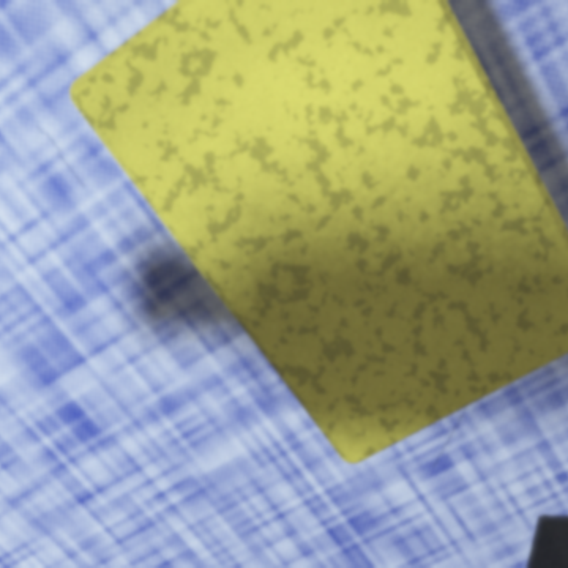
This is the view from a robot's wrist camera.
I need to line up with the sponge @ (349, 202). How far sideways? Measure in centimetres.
Right by 2.8 cm

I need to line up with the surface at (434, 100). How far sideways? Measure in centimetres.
Right by 4.4 cm

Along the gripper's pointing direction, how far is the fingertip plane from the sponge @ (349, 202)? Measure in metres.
Around 0.058 m

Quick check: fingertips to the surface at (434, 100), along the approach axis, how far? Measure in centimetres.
Around 5.8 cm

